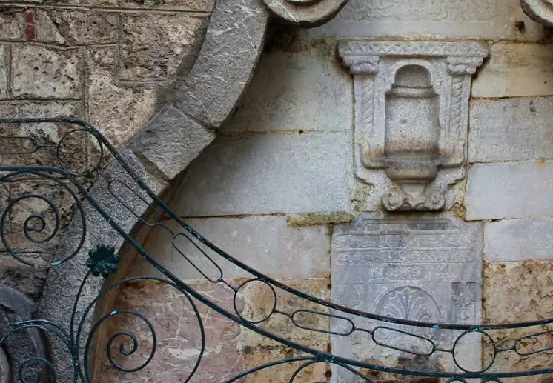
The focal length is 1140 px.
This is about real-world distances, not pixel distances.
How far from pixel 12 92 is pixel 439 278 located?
1.67 metres

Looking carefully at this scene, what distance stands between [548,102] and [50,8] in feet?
6.01

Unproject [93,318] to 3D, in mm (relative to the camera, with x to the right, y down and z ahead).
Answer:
(-612, 421, 3883)

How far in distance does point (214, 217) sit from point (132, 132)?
0.43 metres

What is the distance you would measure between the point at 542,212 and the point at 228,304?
1.19 meters

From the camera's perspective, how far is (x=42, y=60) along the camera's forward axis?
158 inches

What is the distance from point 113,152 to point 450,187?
1288 mm

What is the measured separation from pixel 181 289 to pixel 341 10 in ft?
3.89

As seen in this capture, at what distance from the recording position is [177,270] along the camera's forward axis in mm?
4141

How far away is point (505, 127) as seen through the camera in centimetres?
414

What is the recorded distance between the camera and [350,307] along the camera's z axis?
416 cm

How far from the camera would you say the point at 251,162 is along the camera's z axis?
162 inches

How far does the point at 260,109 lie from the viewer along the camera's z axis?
13.5 ft

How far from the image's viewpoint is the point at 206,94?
381cm

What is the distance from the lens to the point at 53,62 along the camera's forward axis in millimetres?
4016

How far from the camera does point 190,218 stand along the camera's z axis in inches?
163

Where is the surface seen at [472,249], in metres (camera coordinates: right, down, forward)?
(0.72, 0.21, 4.16)

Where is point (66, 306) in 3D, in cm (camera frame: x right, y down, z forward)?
(-70, 38, 385)
